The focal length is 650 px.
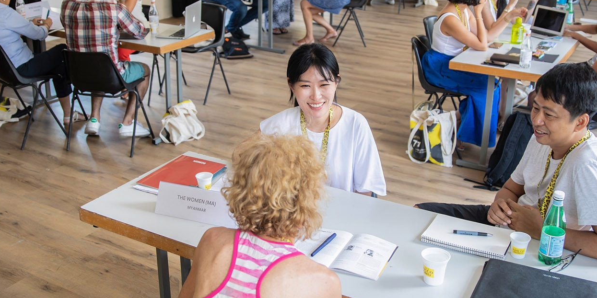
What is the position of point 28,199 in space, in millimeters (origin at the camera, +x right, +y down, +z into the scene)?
(-1576, 296, 3717)

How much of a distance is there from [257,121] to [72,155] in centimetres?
140

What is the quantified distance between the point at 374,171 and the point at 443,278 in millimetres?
744

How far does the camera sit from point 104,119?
495 centimetres

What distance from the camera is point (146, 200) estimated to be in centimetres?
225

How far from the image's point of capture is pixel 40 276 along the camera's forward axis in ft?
9.86

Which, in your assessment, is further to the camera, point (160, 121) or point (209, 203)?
point (160, 121)

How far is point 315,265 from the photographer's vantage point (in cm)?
154

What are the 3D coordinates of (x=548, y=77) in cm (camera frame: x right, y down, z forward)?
(81, -23, 216)

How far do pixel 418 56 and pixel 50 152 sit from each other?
261 cm

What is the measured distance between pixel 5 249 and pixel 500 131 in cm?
338

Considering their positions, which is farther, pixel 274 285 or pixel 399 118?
pixel 399 118

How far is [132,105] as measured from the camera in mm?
4796

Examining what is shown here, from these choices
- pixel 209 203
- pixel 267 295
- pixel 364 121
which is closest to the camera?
pixel 267 295

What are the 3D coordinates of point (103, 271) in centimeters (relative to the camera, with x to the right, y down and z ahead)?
(-93, 58, 306)

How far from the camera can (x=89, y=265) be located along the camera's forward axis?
3.10 metres

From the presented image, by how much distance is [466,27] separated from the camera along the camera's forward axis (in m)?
4.41

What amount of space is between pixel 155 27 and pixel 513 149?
2629 millimetres

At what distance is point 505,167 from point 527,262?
2.12 meters

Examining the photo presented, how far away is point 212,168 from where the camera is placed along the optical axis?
244 cm

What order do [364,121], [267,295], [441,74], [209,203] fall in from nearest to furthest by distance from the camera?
1. [267,295]
2. [209,203]
3. [364,121]
4. [441,74]

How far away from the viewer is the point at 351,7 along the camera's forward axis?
7.32 meters
